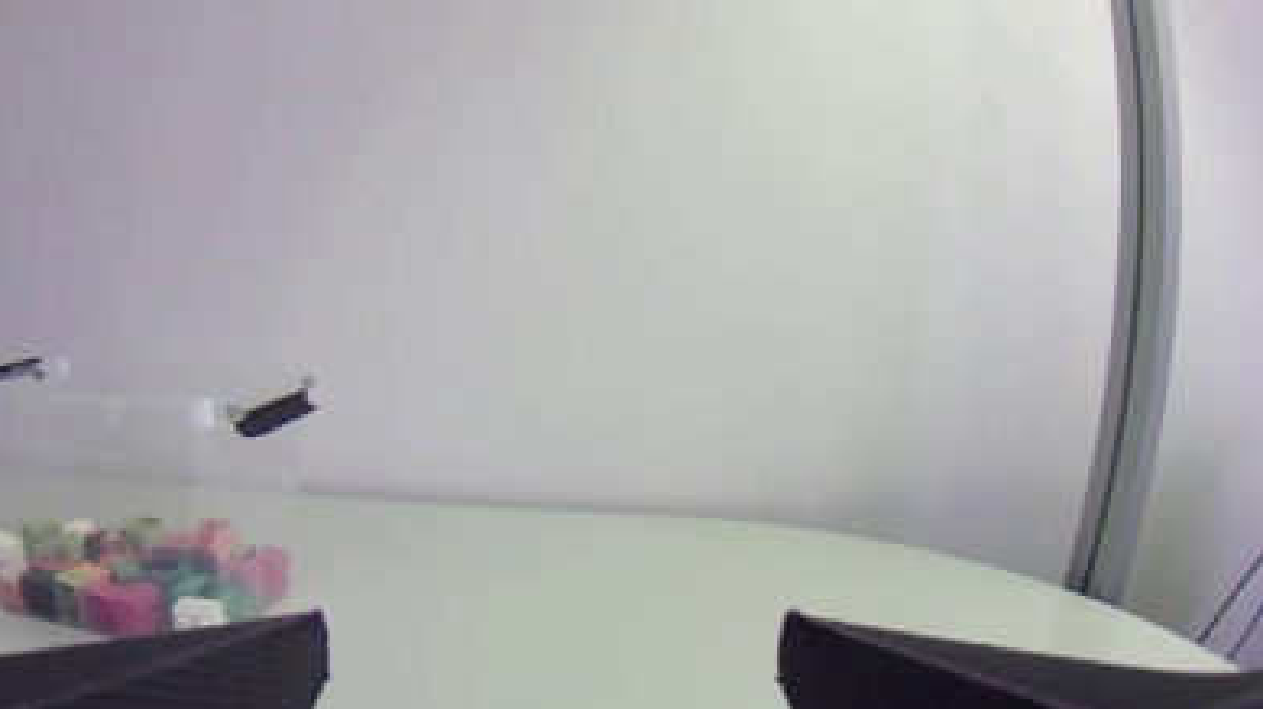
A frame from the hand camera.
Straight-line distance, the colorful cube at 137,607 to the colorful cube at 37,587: 0.101 meters.
